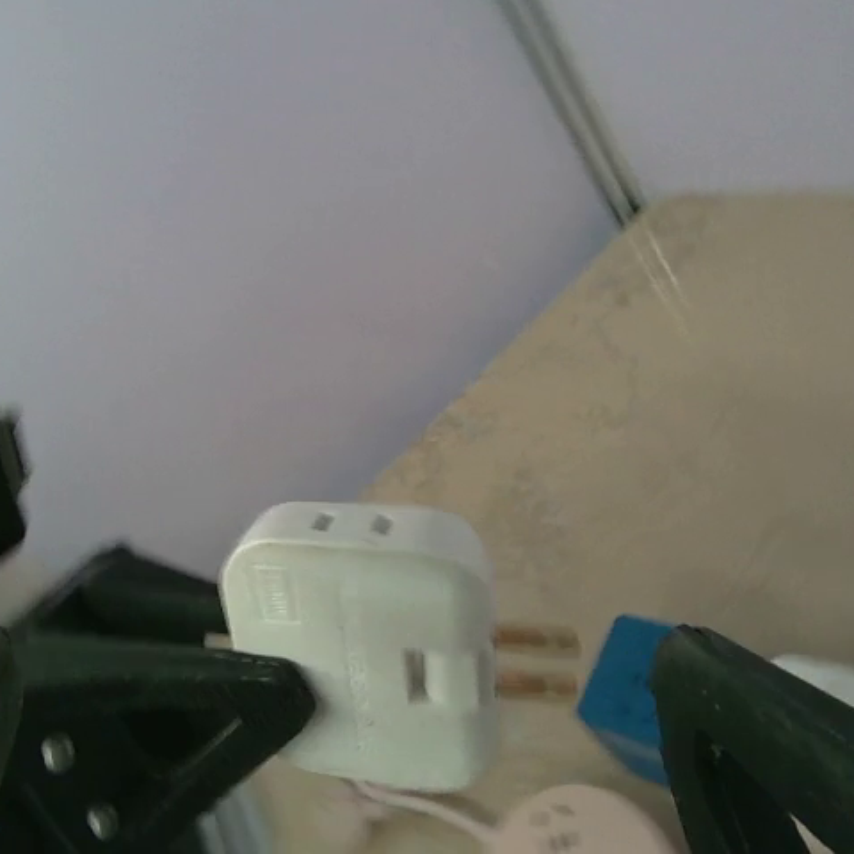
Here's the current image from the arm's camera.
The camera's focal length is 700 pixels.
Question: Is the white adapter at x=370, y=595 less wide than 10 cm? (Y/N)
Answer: Y

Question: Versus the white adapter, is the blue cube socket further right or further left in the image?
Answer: Right

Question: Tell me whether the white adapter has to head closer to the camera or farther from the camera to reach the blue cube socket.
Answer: Farther

